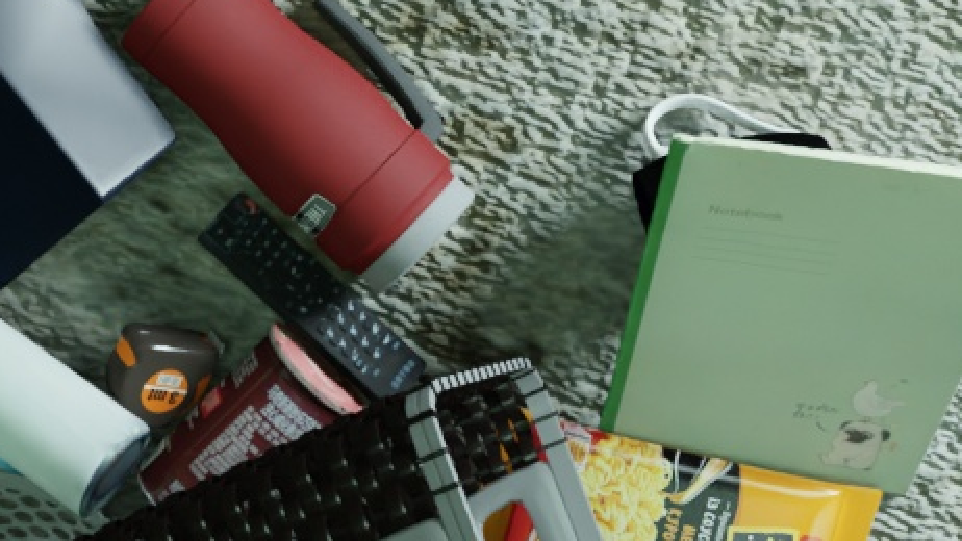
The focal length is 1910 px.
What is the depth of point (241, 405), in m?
1.073
